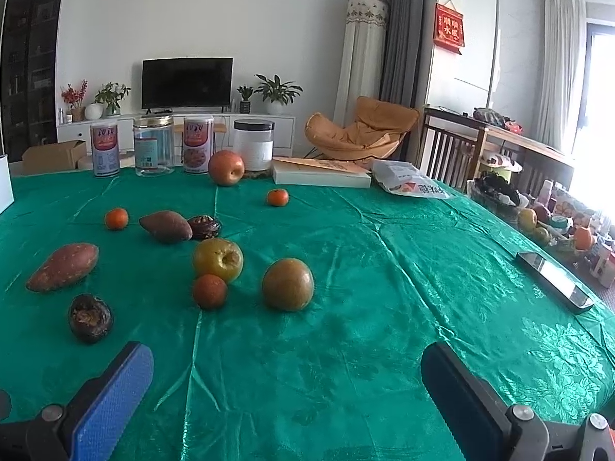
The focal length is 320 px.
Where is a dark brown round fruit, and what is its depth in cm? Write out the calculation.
Position in the image: (207, 289)
Endpoints: (192, 292), (227, 292)
Apparent size = 227 - 192 = 35 px
Real size ≈ 3.2 cm
Distance = focal length * real size / apparent size = 320 * 3.2 / 35 = 29.3 cm
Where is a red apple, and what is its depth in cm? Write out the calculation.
Position in the image: (227, 168)
Endpoints: (208, 168), (244, 168)
Apparent size = 244 - 208 = 36 px
Real size ≈ 6.7 cm
Distance = focal length * real size / apparent size = 320 * 6.7 / 36 = 59.6 cm
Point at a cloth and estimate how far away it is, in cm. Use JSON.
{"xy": [287, 440], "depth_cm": 18.0}
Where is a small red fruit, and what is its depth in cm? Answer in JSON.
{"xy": [276, 197], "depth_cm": 51.4}
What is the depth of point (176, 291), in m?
0.304
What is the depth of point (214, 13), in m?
2.280
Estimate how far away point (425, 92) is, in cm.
218.0
